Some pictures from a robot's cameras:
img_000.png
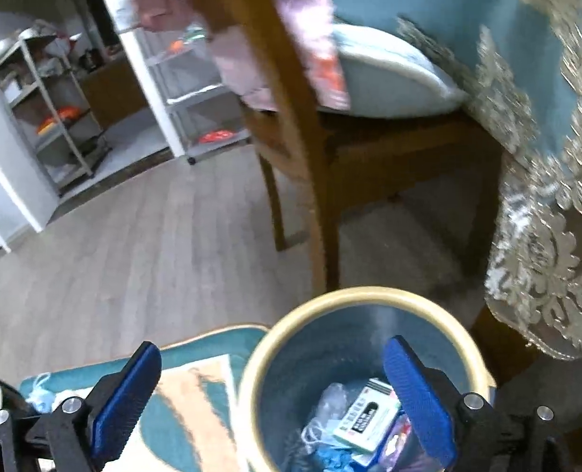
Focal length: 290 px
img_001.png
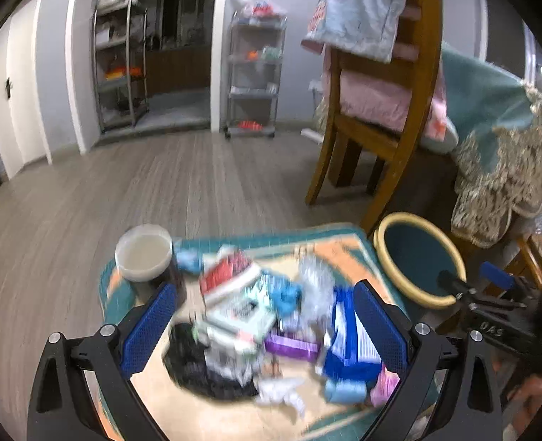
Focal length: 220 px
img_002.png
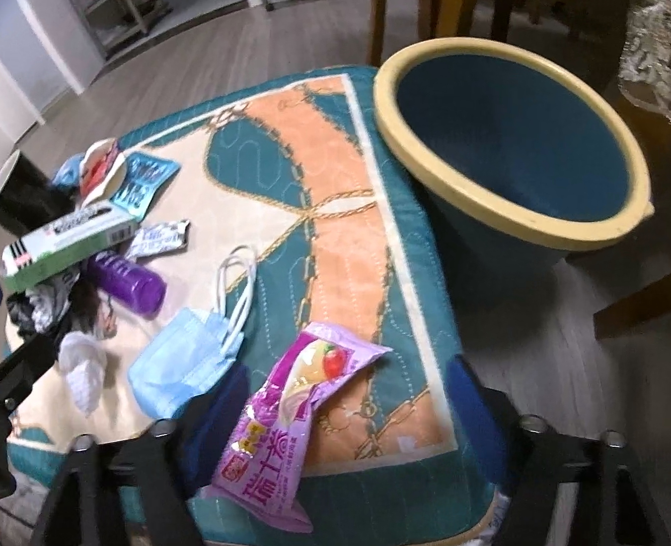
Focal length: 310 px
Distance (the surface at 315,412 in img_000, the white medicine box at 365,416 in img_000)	3.4in
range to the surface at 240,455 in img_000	9.5in
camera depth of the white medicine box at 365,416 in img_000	15.4in
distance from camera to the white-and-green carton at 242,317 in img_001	9.8in
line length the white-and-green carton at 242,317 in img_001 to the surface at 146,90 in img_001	101.6in
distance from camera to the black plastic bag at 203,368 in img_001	7.7in
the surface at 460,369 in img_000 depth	10.0in
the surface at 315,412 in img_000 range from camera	16.8in
